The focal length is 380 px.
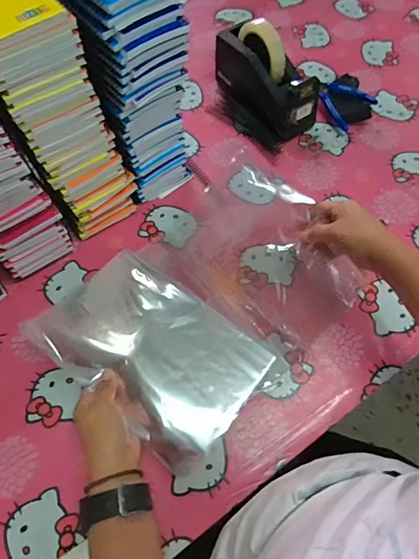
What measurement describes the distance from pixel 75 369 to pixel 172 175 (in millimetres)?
331

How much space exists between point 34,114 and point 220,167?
31.2 cm

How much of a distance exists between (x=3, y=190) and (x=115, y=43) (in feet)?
0.654

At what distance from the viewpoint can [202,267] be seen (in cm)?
54.4

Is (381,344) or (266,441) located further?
(381,344)

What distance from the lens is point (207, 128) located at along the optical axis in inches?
26.84

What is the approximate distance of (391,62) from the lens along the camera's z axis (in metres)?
0.756

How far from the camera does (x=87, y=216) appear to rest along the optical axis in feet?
1.771

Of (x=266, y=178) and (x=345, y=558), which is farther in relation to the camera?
(x=266, y=178)

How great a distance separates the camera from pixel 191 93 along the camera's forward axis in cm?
71.9

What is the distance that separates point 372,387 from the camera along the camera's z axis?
1.580 ft

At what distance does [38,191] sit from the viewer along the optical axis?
468 millimetres

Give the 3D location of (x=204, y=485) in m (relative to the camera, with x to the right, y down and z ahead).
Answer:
(-0.006, 0.232, 0.432)

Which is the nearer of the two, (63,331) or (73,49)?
(73,49)

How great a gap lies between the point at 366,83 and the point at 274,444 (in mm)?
671

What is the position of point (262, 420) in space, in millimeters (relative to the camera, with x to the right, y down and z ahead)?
(64, 171, 465)

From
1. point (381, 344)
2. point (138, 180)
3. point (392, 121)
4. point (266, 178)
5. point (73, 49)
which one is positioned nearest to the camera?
point (73, 49)

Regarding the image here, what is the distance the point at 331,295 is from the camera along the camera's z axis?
0.530 meters

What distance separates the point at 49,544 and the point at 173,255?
36.9 cm

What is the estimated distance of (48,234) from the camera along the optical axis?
0.513 m

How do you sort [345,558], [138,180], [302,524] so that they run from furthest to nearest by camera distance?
[138,180], [302,524], [345,558]

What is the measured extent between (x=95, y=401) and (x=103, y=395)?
11 millimetres

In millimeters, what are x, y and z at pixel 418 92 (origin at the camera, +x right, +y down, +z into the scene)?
(393, -351, 720)
